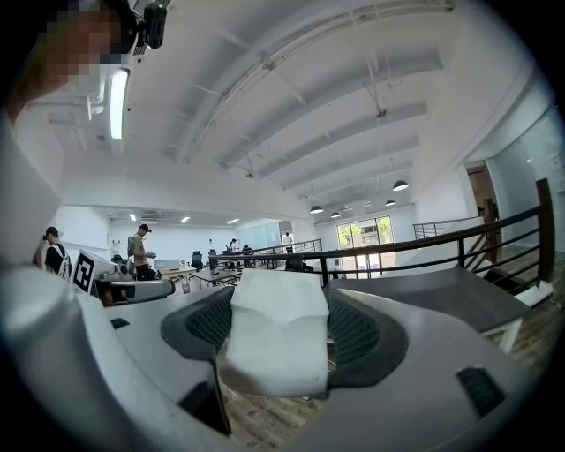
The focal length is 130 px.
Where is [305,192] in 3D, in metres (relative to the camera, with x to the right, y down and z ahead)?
(1.224, -1.724, 6.737)

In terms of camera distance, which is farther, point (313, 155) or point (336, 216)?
point (336, 216)

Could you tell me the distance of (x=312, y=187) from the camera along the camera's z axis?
20.292ft

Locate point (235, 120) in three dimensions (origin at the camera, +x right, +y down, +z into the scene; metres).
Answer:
(-0.996, -2.227, 2.325)

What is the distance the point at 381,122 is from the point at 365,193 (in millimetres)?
4600

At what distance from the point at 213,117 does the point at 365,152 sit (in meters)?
4.633

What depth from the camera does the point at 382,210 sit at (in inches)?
228.97

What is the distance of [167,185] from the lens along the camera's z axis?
259.3 centimetres

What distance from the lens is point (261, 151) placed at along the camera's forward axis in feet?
12.082

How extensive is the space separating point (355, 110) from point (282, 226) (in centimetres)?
539.2

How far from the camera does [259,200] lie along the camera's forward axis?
16.438 ft

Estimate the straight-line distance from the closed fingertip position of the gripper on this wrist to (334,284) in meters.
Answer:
1.178

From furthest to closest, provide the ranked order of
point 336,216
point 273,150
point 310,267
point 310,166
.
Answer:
point 336,216 → point 310,166 → point 273,150 → point 310,267

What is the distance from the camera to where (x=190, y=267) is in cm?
316.1

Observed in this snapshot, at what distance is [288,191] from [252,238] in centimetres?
292.6

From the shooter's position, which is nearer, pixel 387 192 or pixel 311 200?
pixel 387 192

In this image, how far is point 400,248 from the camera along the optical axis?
96.5 cm

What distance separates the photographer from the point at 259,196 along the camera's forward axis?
507.3 cm

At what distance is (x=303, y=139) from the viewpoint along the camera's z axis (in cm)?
334.0

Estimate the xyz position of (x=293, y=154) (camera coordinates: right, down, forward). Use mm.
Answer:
(364, -2270, 4005)

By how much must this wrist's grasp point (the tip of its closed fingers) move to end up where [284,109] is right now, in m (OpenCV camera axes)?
(0.058, -2.456, 2.141)

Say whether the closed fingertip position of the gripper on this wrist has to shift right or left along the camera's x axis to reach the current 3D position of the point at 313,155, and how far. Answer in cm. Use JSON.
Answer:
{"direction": "right", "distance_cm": 106.4}

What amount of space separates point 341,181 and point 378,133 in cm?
295.0

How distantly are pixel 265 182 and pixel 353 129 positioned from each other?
3674 mm

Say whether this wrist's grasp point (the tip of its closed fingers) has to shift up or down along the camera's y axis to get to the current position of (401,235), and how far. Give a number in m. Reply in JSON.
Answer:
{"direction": "down", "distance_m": 0.426}

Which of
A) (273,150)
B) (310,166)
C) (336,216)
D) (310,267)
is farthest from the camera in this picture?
(336,216)

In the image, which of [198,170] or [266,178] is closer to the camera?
[198,170]
